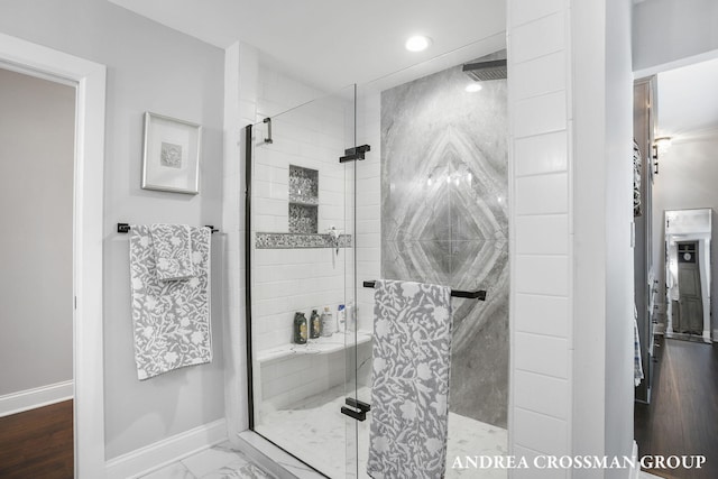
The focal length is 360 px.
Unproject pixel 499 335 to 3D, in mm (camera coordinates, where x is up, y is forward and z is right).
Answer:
(-330, 1242, 482)

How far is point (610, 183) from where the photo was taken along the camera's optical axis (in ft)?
3.65

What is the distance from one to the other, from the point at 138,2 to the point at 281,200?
1.21 metres

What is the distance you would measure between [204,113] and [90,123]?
2.01 feet

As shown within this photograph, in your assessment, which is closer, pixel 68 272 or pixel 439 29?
pixel 439 29

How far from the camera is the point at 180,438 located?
2.05 m

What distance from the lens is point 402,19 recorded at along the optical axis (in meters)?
1.92

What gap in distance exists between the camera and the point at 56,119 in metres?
2.83

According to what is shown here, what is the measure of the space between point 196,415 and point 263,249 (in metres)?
1.06

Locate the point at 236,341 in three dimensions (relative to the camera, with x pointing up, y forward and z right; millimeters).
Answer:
(-619, 2201, -745)

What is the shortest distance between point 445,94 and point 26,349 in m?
3.38

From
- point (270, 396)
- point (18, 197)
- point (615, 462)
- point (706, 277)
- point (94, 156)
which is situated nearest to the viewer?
point (615, 462)

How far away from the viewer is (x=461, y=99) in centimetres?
134

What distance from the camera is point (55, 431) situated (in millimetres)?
2354

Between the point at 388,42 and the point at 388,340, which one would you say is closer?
the point at 388,340

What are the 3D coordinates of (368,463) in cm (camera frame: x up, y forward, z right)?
(-91, 148, 4)

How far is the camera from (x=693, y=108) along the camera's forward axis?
13.3 ft

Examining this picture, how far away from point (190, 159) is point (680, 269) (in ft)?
21.3

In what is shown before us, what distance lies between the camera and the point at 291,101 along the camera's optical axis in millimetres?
2592

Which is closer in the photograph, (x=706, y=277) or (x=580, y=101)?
(x=580, y=101)

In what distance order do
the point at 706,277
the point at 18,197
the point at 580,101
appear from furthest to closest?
the point at 706,277 → the point at 18,197 → the point at 580,101

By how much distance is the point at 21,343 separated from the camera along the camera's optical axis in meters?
2.67

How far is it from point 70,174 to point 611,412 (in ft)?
12.2
